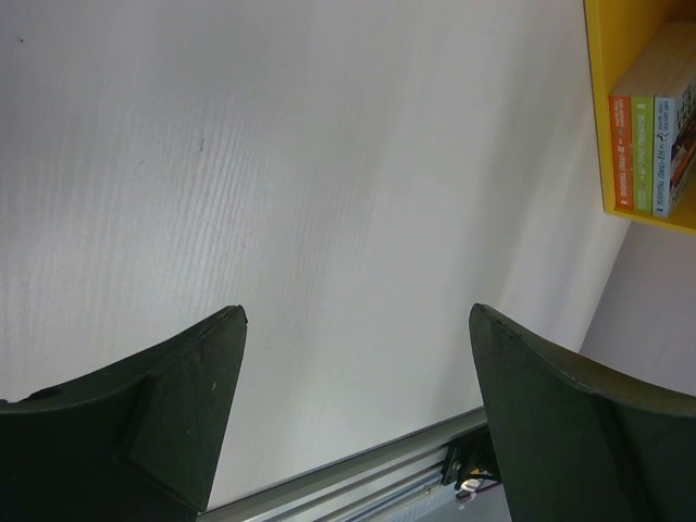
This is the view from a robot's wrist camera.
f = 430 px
Depth check: which is nearer the camera, pixel column 250, row 125 or pixel column 533, row 326? -> pixel column 250, row 125
Need depth of pixel column 357, row 360 from the camera. Measure in cm. Just the number. -> 38.4
Does pixel column 462, row 334 sit beyond the 30 centimetres mark from the camera? Return a boolean. -> True
For this image, determine the depth of pixel column 374, row 214. Measure in cm. Just the number. -> 33.6
